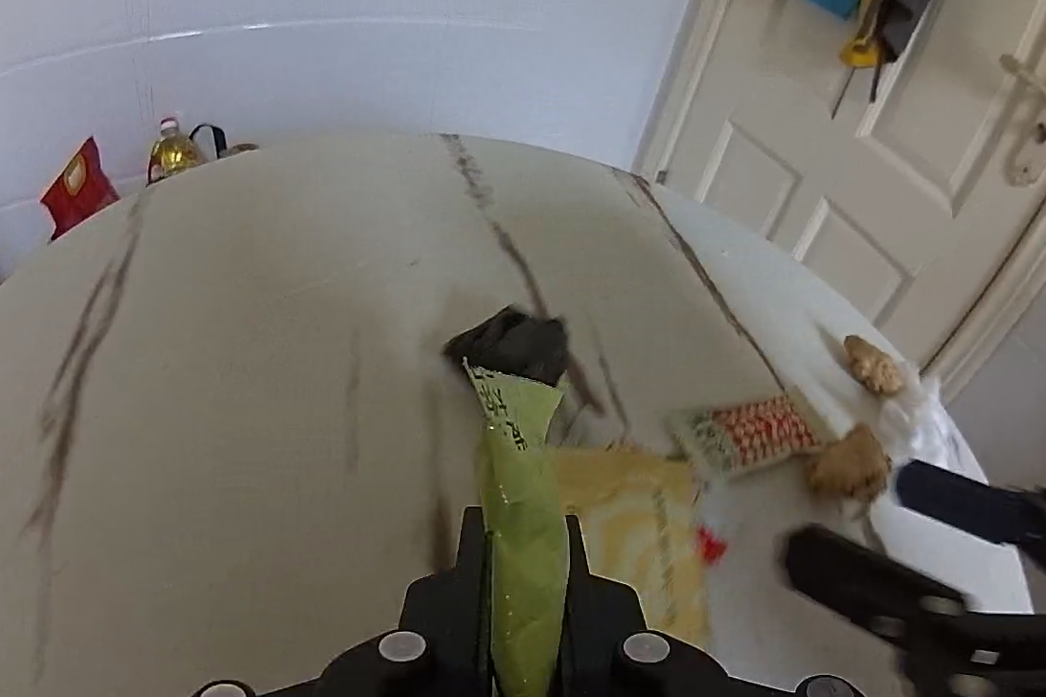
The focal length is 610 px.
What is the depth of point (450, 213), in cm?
36.7
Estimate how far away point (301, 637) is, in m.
0.183
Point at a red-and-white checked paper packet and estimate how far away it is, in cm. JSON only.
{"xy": [749, 430], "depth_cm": 28.3}
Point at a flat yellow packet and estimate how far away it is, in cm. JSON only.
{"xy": [637, 526], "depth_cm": 22.8}
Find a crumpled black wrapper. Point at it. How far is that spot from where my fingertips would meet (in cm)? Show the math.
Where the fingertips would meet: pixel (521, 538), depth: about 13.1 cm
Crumpled black wrapper: pixel (513, 347), depth: about 27.2 cm
Forward = object depth - fingertip depth = 27.2 - 13.1 = 14.1 cm
Right of the fingertips: about -0.4 cm
Down from the fingertips: about -4.9 cm
Straight-line distance = sqrt(forward^2 + right^2 + down^2) = sqrt(14.1^2 + (-0.4)^2 + (-4.9)^2) = 14.9 cm
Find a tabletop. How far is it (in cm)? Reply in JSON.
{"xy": [207, 401], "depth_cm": 24.1}
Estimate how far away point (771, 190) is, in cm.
119.6
